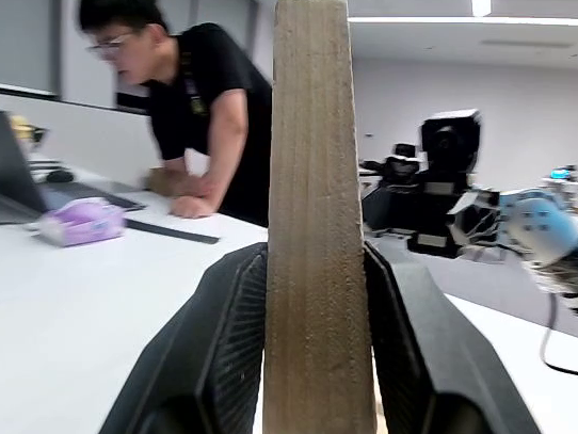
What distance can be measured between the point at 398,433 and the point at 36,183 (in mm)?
878

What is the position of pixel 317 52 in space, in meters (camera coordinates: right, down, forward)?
(0.010, -0.057, 0.115)

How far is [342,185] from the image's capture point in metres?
0.10

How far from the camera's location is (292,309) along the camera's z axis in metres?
0.09

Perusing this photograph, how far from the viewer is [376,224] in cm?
31.7

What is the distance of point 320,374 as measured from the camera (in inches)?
3.17

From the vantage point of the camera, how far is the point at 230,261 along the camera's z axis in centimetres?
8.1

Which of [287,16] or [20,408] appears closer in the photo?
[287,16]

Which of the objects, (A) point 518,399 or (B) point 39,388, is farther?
(B) point 39,388

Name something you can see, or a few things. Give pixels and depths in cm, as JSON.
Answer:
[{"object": "long pale wooden stick", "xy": [317, 165], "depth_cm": 10.0}]

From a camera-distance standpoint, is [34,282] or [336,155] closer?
[336,155]

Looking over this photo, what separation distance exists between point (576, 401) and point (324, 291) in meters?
0.53

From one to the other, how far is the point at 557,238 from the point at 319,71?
32.2cm

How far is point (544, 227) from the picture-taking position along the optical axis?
30.3 centimetres

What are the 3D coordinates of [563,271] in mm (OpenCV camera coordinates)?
(275, 54, 309)

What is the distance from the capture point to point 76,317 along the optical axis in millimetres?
437

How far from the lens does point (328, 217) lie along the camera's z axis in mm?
93

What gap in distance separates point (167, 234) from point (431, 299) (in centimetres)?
78.7
